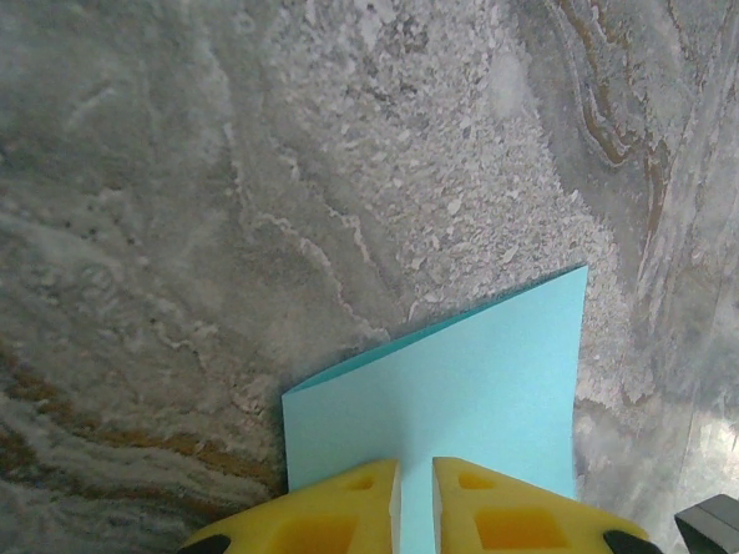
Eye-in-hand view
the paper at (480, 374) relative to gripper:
0.6 inches to the right, 0.4 inches up and 0.9 inches forward.
